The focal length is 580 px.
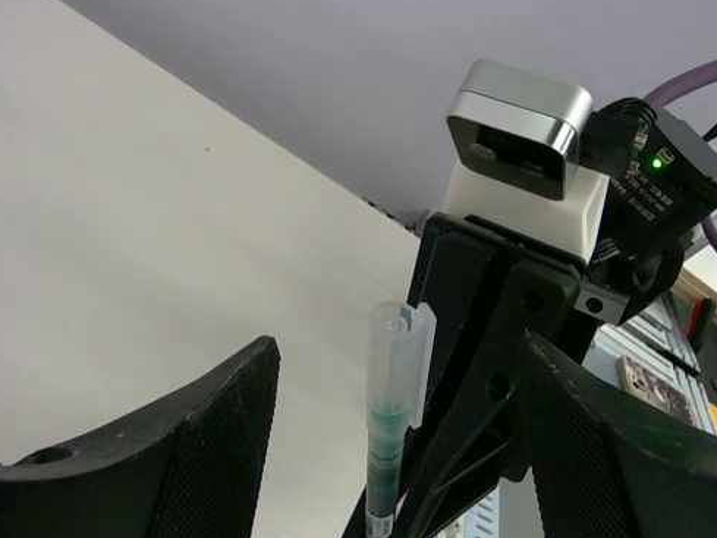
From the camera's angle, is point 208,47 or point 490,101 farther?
point 208,47

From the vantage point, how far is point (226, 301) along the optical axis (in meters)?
0.51

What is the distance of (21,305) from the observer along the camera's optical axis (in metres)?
0.41

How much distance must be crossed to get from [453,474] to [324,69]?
0.60m

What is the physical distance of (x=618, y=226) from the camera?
0.819 feet

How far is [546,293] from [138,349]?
0.34m

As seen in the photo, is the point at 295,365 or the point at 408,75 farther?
the point at 408,75

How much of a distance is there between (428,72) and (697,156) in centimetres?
49.9

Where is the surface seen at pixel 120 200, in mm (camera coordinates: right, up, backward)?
(-208, 60, -520)

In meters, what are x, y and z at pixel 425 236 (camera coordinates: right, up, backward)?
(0.026, 0.012, -0.215)

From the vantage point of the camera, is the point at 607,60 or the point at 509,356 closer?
the point at 509,356

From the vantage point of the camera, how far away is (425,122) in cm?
72.9

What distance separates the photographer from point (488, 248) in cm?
20.1

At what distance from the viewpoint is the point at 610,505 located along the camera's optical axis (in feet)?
0.26

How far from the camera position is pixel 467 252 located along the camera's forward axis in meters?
0.20

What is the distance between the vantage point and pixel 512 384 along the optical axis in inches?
7.62

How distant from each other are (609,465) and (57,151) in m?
0.54

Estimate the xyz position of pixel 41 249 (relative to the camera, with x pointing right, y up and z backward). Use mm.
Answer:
(-238, 14, -448)

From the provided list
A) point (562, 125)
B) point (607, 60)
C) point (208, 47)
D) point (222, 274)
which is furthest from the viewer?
point (208, 47)

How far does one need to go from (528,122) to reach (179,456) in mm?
135

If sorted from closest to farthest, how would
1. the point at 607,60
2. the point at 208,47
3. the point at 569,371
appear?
the point at 569,371, the point at 607,60, the point at 208,47

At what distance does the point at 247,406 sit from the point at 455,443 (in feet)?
0.32

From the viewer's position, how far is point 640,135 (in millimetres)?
177
